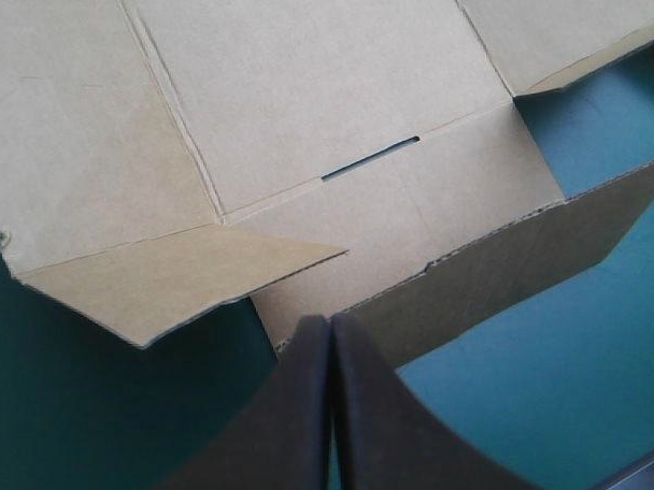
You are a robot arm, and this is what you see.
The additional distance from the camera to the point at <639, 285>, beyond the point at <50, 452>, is 4.0 cm.
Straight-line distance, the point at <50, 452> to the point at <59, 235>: 10.2 cm.
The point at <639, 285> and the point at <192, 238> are 24.0 cm apart.
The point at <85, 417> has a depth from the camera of 25.8 cm.
